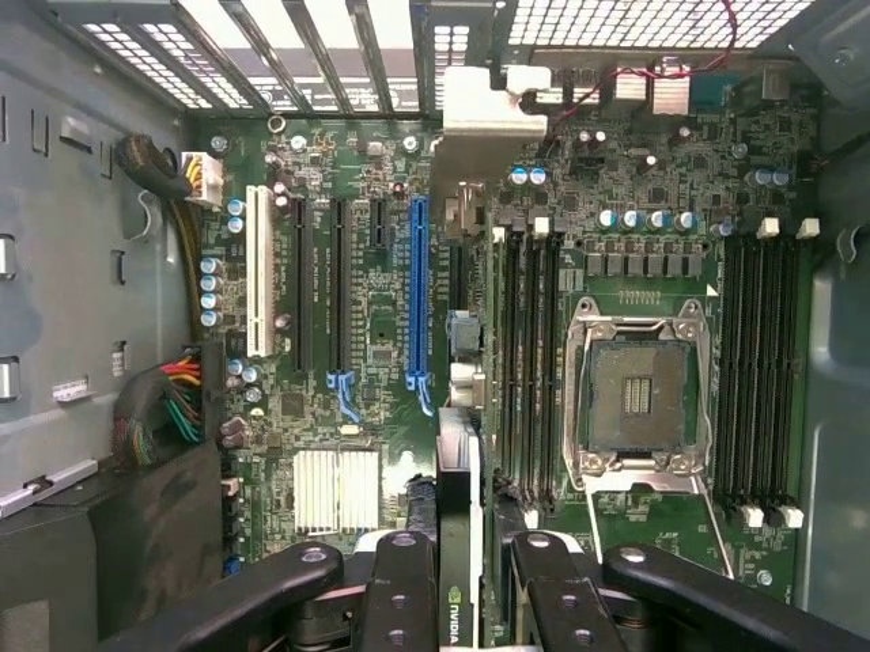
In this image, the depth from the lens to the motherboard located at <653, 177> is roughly 28 centimetres.
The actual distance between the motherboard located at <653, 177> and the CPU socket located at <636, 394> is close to 11 centimetres.
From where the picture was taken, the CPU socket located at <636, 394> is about 28 centimetres away.
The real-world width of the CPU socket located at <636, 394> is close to 8 centimetres.
